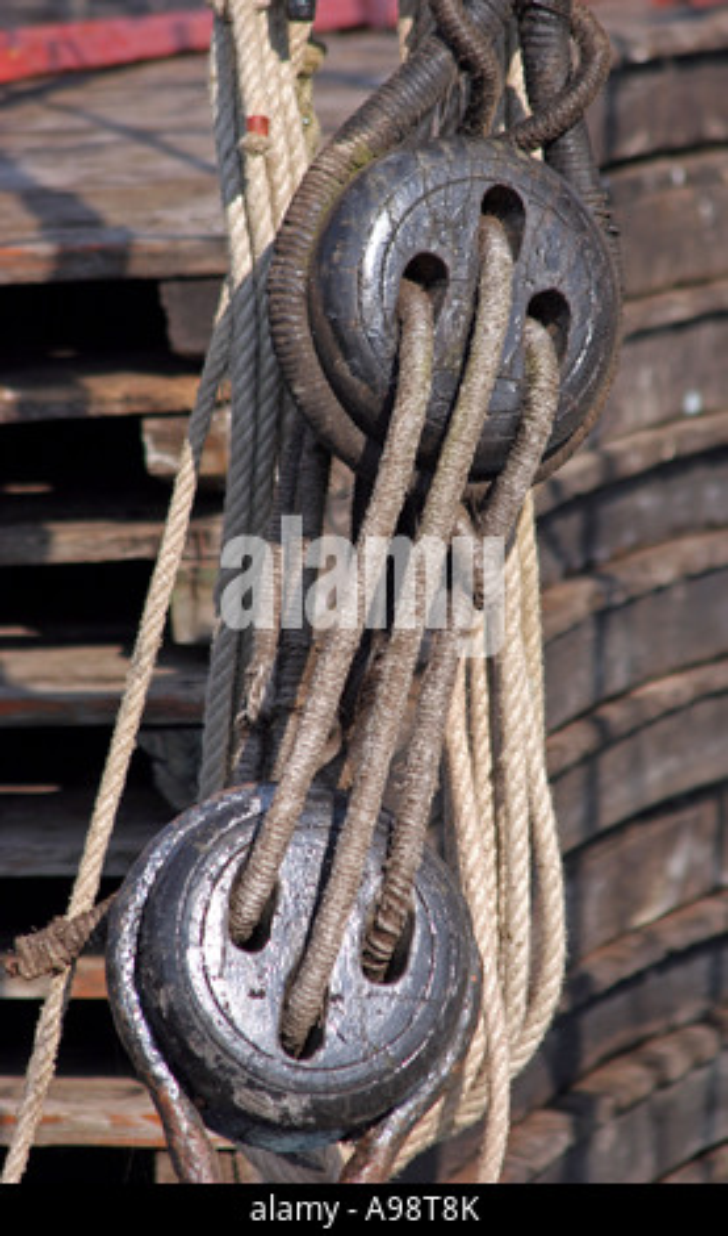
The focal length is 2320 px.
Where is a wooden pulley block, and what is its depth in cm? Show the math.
Position in the image: (258, 974)
Opposite edges: (122, 892), (448, 1069)
Size in pixels = sqrt((448 - 122)^2 + (1069 - 892)^2) = 371 px
Physical size ≈ 19.5 cm
Depth = focal length * physical size / size in pixels = 2320 * 19.5 / 371 = 121.9 cm
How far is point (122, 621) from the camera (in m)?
1.723
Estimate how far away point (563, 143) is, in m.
1.325
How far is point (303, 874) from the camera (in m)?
1.230
